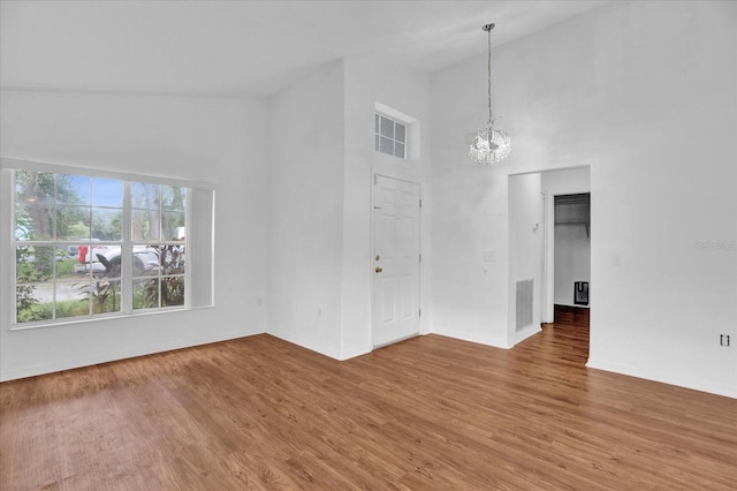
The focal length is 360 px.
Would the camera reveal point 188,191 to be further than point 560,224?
No

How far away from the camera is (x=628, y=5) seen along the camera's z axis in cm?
358

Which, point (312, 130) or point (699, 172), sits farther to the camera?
point (312, 130)

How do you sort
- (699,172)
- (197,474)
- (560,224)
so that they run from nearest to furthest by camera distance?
(197,474), (699,172), (560,224)

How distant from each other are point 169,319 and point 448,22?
4689 mm

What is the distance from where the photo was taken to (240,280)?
5043mm

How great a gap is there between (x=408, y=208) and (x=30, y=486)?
13.9 ft

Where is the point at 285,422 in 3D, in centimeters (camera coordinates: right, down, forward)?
(-62, 131, 263)

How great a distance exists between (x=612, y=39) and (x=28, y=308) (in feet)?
21.4

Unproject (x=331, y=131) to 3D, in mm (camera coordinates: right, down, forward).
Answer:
(-445, -1348, 4227)

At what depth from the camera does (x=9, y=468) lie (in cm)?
208

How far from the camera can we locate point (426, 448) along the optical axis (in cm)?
229

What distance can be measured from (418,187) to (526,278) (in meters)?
2.03

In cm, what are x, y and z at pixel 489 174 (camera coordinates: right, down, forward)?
(158, -92, 463)

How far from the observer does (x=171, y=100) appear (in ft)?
14.3

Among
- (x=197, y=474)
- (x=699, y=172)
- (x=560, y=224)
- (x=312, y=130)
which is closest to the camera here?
(x=197, y=474)

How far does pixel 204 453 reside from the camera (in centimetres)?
224

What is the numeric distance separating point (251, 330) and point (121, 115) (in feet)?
10.2

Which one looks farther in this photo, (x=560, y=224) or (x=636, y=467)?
(x=560, y=224)

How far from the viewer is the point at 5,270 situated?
3.39m

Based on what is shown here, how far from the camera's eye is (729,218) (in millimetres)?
3127

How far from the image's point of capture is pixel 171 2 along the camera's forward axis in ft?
8.34

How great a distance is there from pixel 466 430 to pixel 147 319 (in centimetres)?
377
